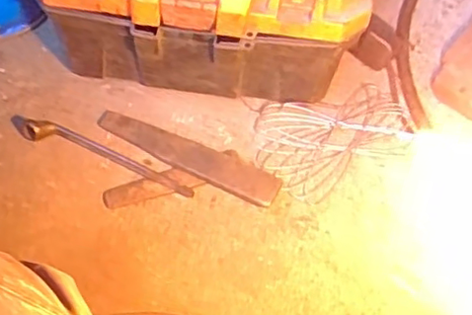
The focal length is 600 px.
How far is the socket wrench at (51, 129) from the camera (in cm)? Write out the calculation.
Edges: (20, 126), (192, 190)
Real size parallel to the image plane: about 24.0 cm
Size in pixels = sqrt((192 - 20)^2 + (190 - 126)^2) = 184 px
Distance from the camera = focal length * real size / size in pixels = 600 * 24.0 / 184 = 78.3 cm
